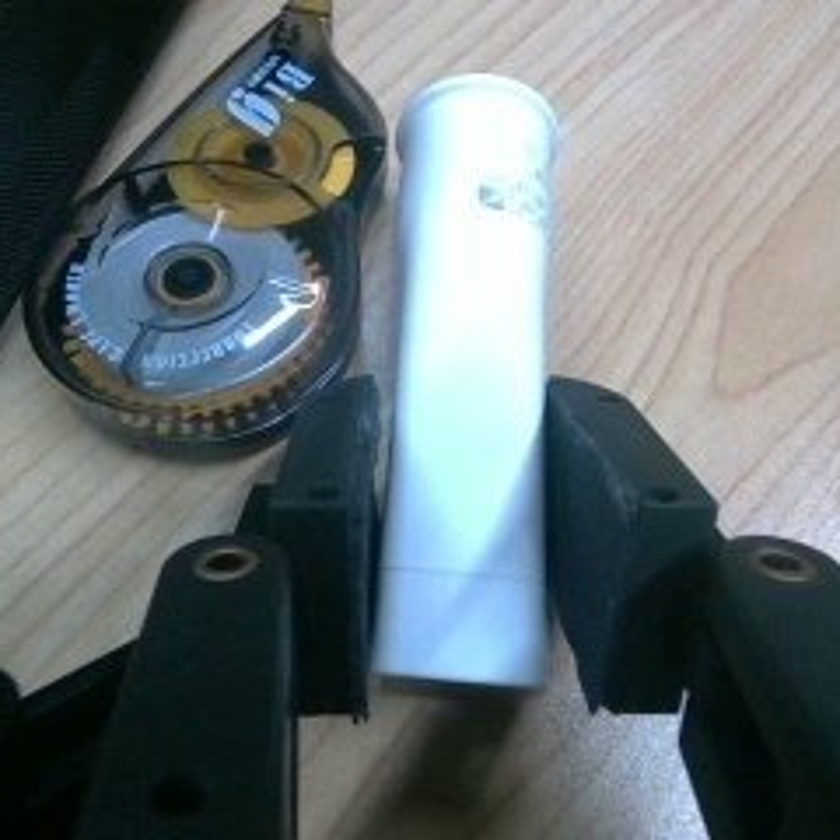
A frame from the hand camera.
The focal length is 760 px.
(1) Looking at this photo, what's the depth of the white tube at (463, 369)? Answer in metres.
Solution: Roughly 0.088 m from the viewpoint.
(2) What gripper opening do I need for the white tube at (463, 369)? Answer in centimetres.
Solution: roughly 1.8 cm
